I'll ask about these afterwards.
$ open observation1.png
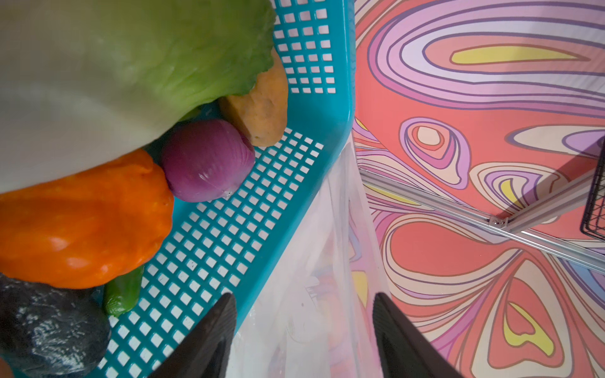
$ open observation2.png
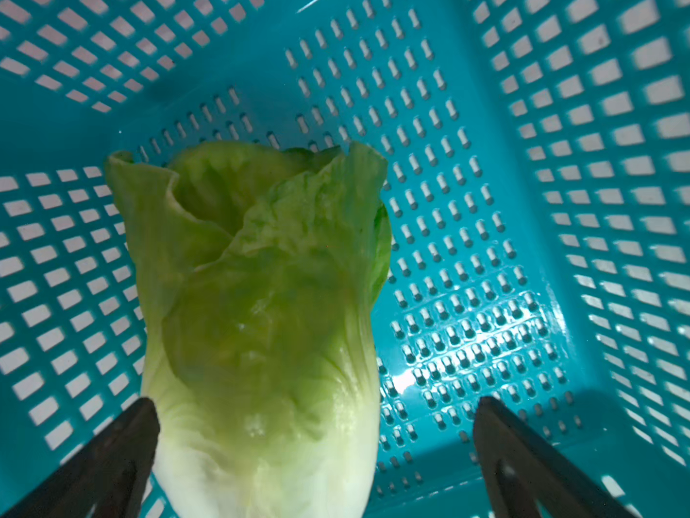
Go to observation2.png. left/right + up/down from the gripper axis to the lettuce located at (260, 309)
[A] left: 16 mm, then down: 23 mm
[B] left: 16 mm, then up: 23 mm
B
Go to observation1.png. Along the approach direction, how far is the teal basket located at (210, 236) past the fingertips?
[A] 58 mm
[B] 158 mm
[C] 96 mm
C
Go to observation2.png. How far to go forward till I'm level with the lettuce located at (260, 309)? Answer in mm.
19 mm.
